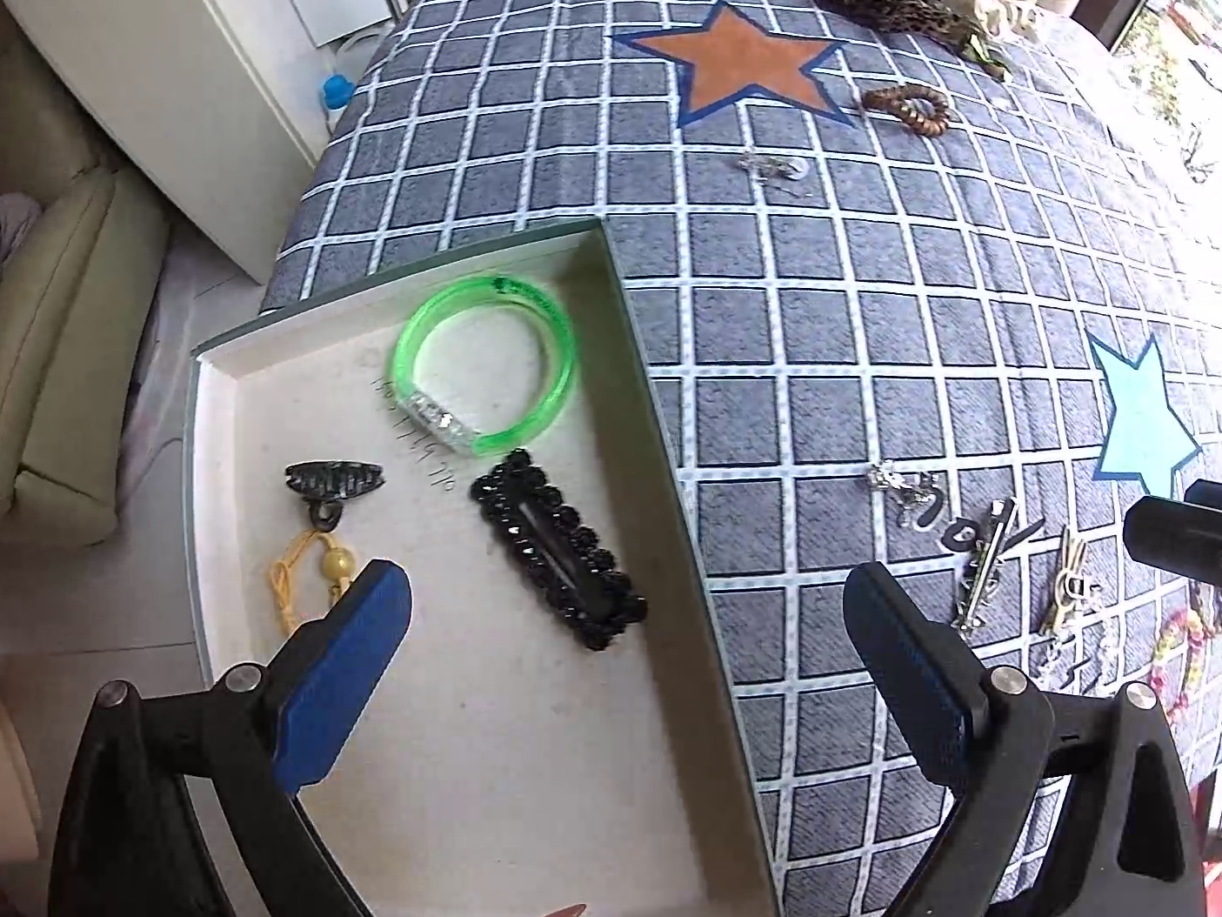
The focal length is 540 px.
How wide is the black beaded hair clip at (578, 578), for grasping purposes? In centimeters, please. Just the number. 3.0
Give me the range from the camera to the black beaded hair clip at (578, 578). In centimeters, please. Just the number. 19.4
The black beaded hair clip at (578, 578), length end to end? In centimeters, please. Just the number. 8.1
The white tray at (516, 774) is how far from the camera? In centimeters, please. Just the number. 17.5
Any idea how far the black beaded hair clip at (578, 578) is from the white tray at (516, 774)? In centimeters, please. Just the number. 8.8
